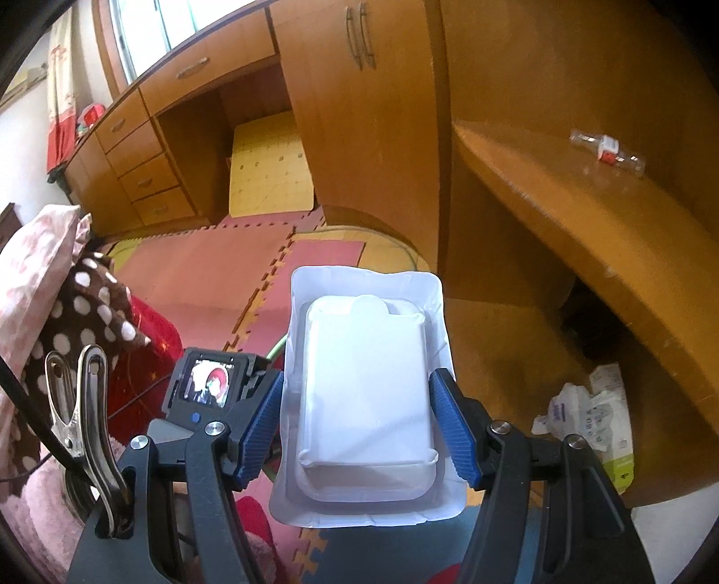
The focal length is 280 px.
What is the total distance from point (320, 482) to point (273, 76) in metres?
1.338

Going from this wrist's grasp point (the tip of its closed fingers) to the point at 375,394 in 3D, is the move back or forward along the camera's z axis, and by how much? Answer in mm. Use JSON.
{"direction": "back", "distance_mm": 23}

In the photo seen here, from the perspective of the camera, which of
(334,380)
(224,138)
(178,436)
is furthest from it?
(224,138)

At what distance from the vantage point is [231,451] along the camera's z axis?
0.067m

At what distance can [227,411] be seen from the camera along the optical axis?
204 millimetres

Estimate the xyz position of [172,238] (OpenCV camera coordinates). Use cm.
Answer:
(-96.7, -33.0, 116.4)

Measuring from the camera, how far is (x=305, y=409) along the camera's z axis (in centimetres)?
10.3

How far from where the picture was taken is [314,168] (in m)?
0.763

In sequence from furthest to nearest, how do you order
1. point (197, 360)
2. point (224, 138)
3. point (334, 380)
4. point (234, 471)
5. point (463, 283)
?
point (224, 138)
point (463, 283)
point (197, 360)
point (334, 380)
point (234, 471)

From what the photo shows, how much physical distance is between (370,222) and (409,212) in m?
0.298

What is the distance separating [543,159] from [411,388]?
234mm

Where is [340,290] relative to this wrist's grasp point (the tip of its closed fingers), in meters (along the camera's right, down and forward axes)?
(-0.012, -0.043, 0.026)

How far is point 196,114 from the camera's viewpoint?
2.743 ft

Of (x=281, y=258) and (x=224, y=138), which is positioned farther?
(x=224, y=138)

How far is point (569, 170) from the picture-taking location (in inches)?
6.74

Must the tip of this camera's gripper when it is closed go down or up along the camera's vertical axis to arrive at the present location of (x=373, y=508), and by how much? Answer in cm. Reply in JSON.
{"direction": "down", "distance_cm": 5.0}

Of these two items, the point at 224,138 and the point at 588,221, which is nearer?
the point at 588,221

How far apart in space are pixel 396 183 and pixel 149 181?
3.738ft

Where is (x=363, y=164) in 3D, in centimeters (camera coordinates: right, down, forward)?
(0.9, -35.1, 64.3)

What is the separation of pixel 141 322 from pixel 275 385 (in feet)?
1.428

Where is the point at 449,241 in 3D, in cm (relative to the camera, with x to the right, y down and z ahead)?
(14.6, -9.8, 42.6)

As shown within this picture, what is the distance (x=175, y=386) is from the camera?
23.2 centimetres

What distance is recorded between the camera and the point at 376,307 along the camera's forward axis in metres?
0.130

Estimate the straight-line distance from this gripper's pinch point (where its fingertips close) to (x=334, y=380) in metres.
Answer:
0.023

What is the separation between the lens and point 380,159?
59.3cm

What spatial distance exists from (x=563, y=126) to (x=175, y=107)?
125.9 centimetres

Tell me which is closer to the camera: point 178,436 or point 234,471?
point 234,471
